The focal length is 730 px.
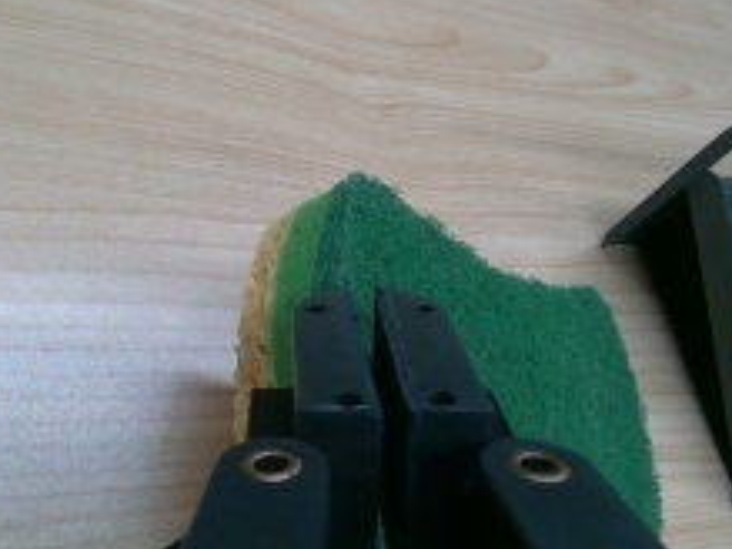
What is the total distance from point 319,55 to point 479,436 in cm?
19.0

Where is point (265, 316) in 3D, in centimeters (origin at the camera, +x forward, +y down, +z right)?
(12.6, 0.7, -1.8)

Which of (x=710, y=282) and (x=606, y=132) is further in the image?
(x=606, y=132)

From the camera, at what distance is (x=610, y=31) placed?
0.34 meters

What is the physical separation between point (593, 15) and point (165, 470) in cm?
29.3

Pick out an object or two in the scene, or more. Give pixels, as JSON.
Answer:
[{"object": "sponge", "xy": [516, 359]}]

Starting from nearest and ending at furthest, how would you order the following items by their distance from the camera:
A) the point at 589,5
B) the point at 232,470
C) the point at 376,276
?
1. the point at 232,470
2. the point at 376,276
3. the point at 589,5

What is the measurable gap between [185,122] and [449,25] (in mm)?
131

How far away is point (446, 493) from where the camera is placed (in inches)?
3.10

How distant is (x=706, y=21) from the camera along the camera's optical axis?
39.8 cm

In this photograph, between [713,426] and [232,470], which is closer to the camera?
[232,470]

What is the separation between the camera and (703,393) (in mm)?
237

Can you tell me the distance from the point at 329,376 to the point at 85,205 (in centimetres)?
11.4

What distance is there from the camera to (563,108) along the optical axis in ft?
0.96

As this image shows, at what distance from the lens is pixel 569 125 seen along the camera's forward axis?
0.29 m

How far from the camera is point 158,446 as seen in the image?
0.489 feet

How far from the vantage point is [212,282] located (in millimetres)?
177

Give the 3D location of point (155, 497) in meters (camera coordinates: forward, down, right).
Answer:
(0.143, 0.046, -0.043)
